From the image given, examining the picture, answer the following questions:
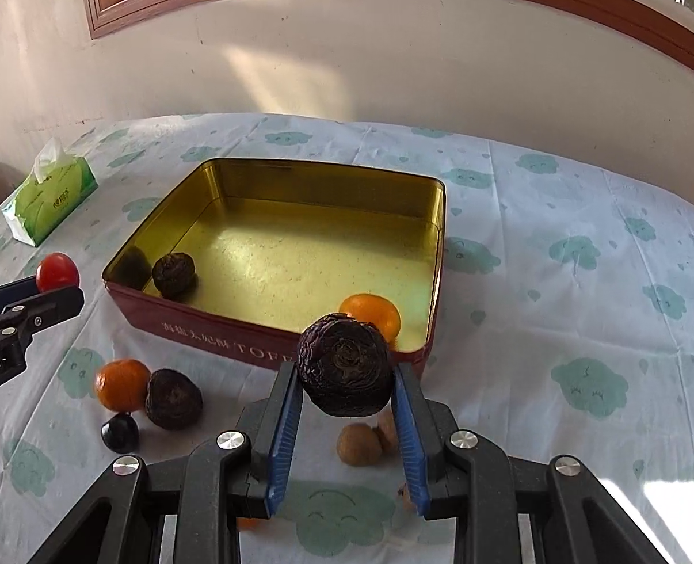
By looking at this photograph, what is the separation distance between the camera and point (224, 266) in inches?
11.42

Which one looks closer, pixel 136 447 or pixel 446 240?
pixel 136 447

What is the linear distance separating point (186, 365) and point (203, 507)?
0.640 feet

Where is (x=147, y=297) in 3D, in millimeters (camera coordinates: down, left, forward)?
(10, 130, 205)

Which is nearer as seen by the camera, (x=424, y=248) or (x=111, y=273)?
(x=111, y=273)

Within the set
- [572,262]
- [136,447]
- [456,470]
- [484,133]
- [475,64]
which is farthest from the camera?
[484,133]

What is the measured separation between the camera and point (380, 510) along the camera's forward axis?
0.163m

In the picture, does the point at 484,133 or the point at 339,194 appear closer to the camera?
the point at 339,194

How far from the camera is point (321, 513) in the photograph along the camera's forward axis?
0.163 m

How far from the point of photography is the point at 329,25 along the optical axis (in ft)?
1.586

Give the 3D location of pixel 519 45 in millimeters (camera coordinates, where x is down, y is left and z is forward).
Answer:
(-365, -267, 411)

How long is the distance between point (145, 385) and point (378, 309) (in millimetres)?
155

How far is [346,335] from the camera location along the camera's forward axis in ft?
0.377

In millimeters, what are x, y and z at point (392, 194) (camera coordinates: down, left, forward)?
(-78, -41, 308)

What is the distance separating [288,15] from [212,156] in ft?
1.016

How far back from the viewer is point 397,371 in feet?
0.376

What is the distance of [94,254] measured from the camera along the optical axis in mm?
309

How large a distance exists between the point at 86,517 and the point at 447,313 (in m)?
0.243

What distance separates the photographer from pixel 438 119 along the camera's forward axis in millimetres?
552

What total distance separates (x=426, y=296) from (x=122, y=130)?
66.2 centimetres

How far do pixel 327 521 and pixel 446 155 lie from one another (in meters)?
0.409

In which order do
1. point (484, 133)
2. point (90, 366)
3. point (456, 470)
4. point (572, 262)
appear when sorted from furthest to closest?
point (484, 133) → point (572, 262) → point (90, 366) → point (456, 470)

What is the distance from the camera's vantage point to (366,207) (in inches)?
12.88
